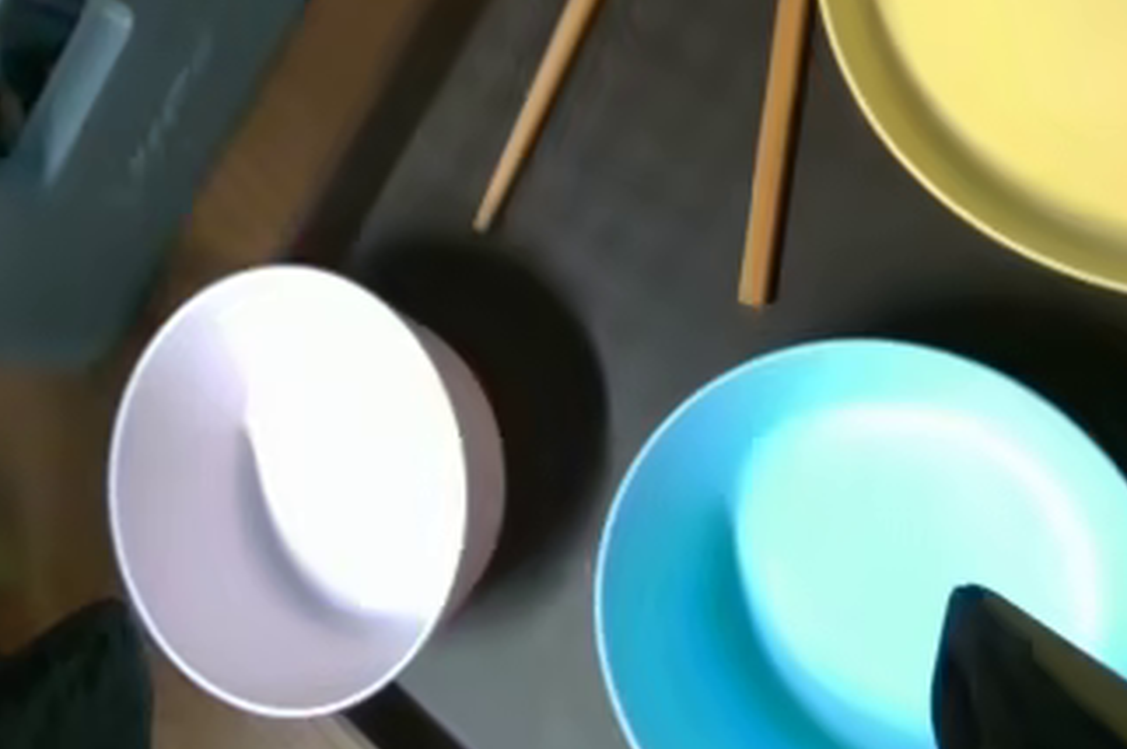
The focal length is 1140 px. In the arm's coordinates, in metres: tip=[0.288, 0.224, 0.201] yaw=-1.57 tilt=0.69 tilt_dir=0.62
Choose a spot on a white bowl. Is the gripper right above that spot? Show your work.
White bowl: pixel (302, 484)
Where the gripper would land: (881, 516)
Error right in the image ≈ -0.176 m
Error up in the image ≈ 0.002 m
Image right, in the arm's axes = (cos(yaw), sin(yaw)) = (cos(-1.57), sin(-1.57)) = (0.001, -1.000)
Image up, in the arm's axes = (-sin(yaw), cos(yaw)) = (1.000, 0.001)
Move = error right × image right + error up × image up = -0.176 × (0.001, -1.000) + 0.002 × (1.000, 0.001) = (0.002, 0.176) m
Target = tip + move = (0.288, 0.224) + (0.002, 0.176) = (0.290, 0.400) m
Distance to move = √(0.002² + 0.176²) = 0.176 m
Lined up (within 0.02 m)? 0.176 ≥ 0.02, so no
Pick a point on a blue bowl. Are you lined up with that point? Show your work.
Blue bowl: pixel (845, 565)
Where the gripper would land: (881, 516)
Error right in the image ≈ -0.009 m
Error up in the image ≈ -0.012 m
Image right, in the arm's axes = (cos(yaw), sin(yaw)) = (cos(-1.57), sin(-1.57)) = (0.001, -1.000)
Image up, in the arm's axes = (-sin(yaw), cos(yaw)) = (1.000, 0.001)
Move = error right × image right + error up × image up = -0.009 × (0.001, -1.000) + (-0.012) × (1.000, 0.001) = (-0.012, 0.009) m
Target = tip + move = (0.288, 0.224) + (-0.012, 0.009) = (0.276, 0.233) m
Distance to move = √((-0.012)² + 0.009²) = 0.015 m
Lined up (within 0.02 m)? 0.015 < 0.02, so yes
